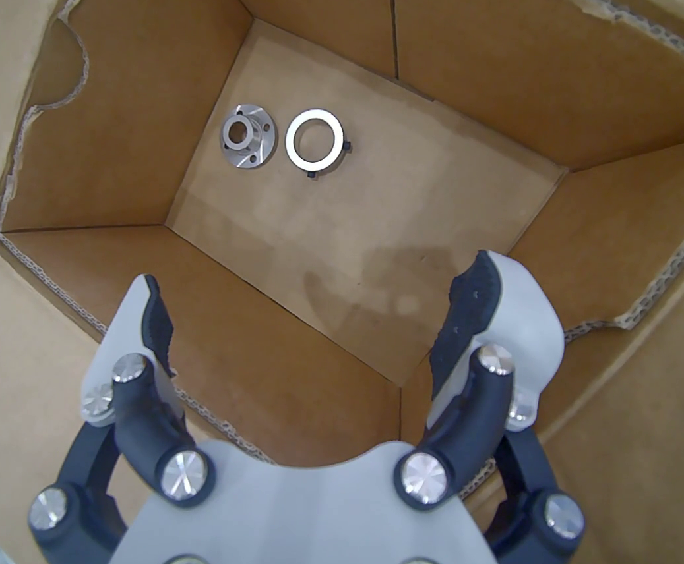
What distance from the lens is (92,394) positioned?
7.7cm

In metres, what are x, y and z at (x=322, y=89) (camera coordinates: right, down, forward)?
(-0.017, -0.164, 0.256)

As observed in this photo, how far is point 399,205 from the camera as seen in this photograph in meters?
0.262

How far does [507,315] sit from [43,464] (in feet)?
0.775

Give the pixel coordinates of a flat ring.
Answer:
(315,141)

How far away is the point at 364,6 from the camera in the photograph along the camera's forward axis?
166 millimetres

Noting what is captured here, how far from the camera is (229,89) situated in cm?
27.3

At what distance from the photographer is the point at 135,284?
10.3cm

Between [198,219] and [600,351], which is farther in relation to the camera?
[198,219]

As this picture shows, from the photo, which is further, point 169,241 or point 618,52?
point 169,241

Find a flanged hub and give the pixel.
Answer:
(248, 134)

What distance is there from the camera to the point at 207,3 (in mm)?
209

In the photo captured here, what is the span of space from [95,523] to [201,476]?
0.097 feet

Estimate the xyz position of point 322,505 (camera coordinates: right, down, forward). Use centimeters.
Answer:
(-0.4, 4.0, 5.8)

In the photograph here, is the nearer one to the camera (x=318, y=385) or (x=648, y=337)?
(x=648, y=337)

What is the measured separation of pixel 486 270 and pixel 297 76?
0.252m

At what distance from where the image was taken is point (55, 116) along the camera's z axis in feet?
0.545

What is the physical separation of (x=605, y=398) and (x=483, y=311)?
0.071 meters

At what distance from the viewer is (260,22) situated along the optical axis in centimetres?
25.5
